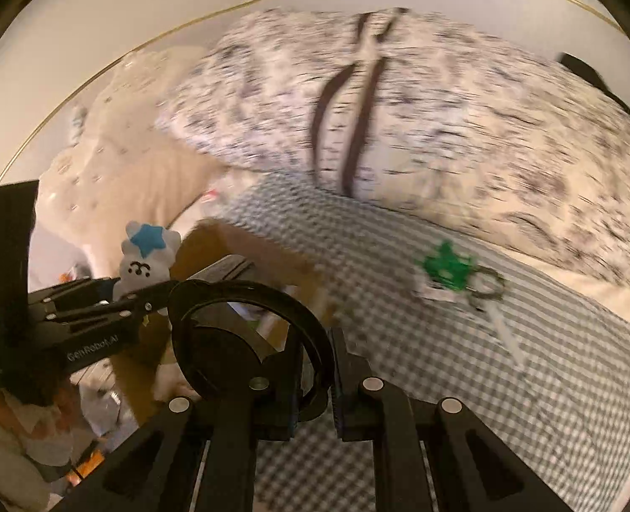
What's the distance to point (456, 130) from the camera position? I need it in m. 0.36 m
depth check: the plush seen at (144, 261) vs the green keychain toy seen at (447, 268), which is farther the green keychain toy
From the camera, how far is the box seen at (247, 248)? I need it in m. 0.36 m
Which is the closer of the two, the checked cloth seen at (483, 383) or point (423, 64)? the checked cloth seen at (483, 383)
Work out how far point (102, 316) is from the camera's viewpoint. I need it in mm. 112 mm
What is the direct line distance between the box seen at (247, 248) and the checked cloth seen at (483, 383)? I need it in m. 0.38 m
